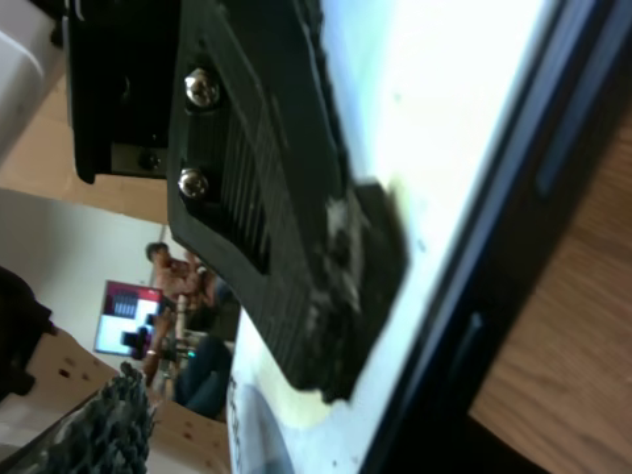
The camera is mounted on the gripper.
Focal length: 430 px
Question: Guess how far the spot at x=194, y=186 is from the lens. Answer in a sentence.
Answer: The depth of the spot at x=194, y=186 is 0.089 m.

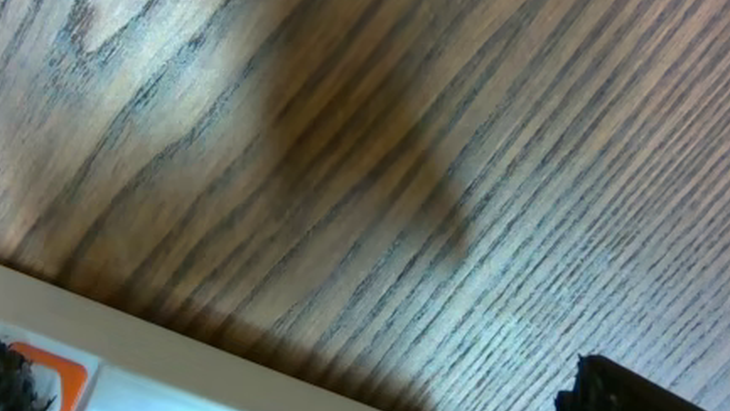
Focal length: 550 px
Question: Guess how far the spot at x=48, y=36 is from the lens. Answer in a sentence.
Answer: The depth of the spot at x=48, y=36 is 0.098 m.

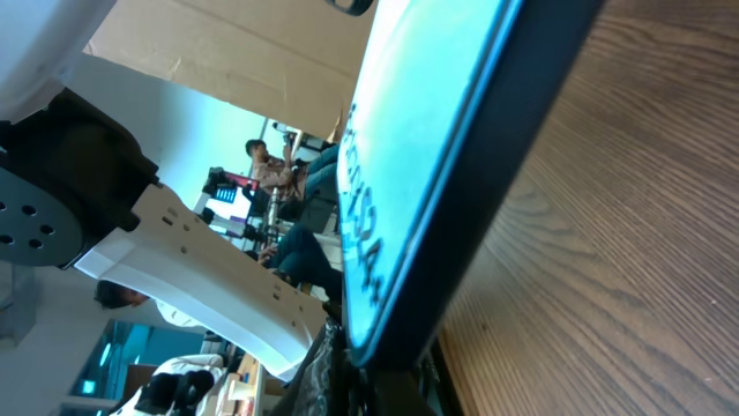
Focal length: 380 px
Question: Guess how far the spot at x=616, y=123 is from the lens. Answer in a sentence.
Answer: The depth of the spot at x=616, y=123 is 0.299 m.

